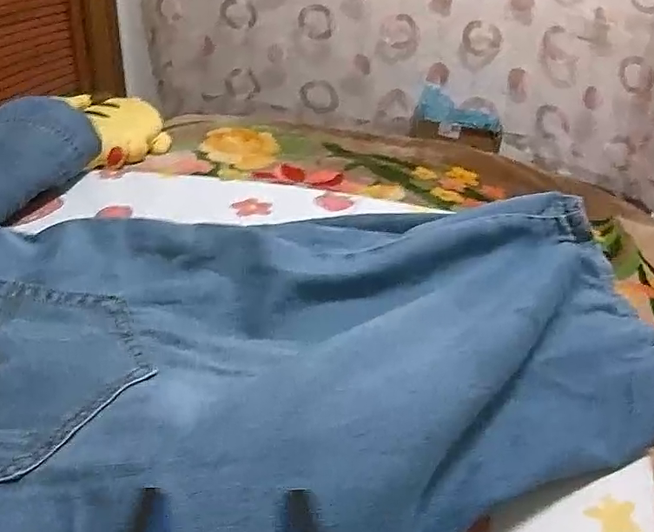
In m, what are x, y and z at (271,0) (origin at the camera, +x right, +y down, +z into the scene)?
(-0.166, -1.042, 1.929)

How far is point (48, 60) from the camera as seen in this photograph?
1139 millimetres

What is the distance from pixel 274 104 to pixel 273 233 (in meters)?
1.912

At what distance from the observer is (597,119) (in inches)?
69.62

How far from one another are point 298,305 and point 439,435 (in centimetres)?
12.5

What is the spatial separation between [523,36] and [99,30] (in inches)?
55.01

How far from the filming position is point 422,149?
137.5 centimetres

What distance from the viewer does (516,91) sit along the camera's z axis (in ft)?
6.063

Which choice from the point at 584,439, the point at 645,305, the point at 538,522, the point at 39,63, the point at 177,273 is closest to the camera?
the point at 538,522

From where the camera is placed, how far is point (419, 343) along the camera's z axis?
23.1 cm

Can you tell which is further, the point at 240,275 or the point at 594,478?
the point at 240,275

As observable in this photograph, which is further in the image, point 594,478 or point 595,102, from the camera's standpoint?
point 595,102

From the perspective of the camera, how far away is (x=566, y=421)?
241mm

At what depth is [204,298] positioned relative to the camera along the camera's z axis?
0.282 metres

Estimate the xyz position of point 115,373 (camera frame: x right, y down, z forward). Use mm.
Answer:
(-91, 45, 220)

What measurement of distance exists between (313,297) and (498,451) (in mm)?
134

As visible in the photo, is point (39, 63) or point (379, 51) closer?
point (39, 63)

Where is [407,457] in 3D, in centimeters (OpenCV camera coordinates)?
(3.0, 6.6, 18.2)

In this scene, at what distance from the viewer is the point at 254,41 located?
2023 mm

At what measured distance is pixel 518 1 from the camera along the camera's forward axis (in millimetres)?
1698

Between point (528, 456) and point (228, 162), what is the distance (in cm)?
111.4

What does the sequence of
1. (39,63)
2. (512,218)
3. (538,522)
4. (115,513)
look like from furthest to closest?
(39,63) > (512,218) > (538,522) > (115,513)

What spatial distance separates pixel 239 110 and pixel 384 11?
2.399 feet
